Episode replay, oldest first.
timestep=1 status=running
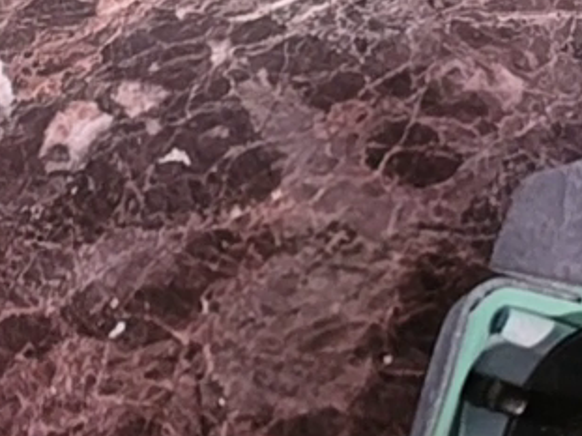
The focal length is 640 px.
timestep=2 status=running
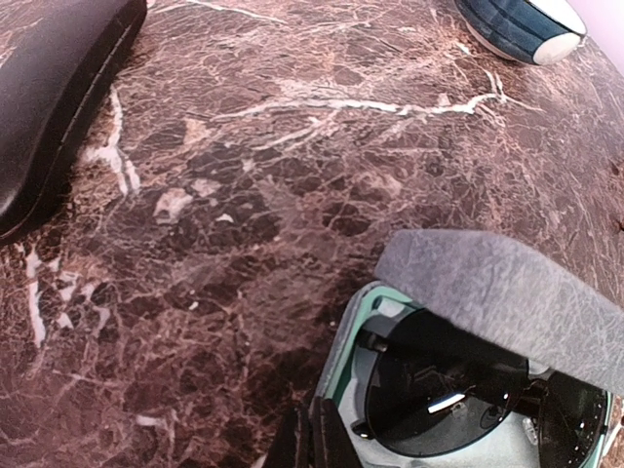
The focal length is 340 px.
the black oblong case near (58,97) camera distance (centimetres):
9.6
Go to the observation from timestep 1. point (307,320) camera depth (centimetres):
11.9
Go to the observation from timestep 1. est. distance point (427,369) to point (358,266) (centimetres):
2.4
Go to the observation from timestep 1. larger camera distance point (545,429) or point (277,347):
point (277,347)
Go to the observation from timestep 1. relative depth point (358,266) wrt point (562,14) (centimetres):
-2.1
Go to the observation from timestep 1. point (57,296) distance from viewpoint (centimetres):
11.7
